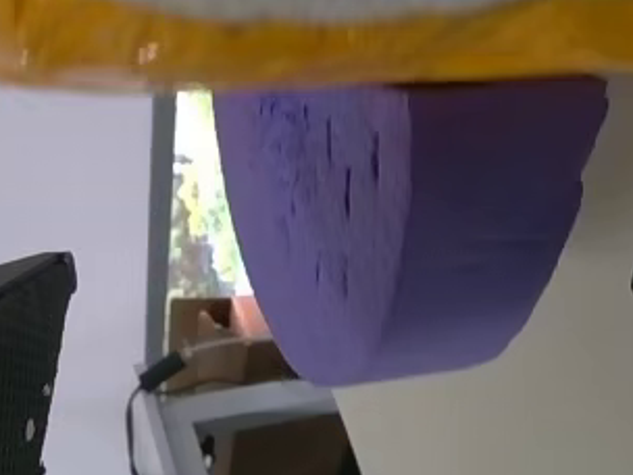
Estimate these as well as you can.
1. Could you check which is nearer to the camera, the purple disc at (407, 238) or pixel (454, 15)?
pixel (454, 15)
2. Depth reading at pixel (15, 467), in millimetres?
approximately 80 millimeters
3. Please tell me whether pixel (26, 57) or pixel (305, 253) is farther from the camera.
pixel (305, 253)
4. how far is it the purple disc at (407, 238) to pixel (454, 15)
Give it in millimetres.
approximately 38 millimeters
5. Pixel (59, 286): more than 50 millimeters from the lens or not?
yes
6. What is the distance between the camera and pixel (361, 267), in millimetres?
approximately 110 millimeters
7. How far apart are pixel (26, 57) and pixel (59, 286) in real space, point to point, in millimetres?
approximately 39 millimeters
